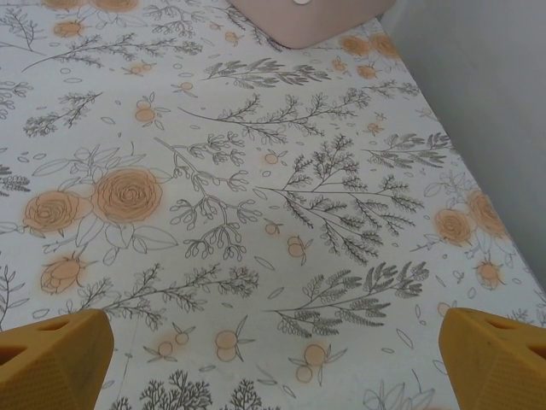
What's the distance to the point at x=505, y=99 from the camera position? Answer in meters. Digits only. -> 0.357
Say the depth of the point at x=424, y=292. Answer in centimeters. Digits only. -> 21.0
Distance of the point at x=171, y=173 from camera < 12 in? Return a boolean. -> True
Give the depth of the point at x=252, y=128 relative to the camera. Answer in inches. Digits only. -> 9.8
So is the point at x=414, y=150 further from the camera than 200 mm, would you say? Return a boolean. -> True
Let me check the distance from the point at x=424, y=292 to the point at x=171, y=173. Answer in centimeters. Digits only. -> 17.7
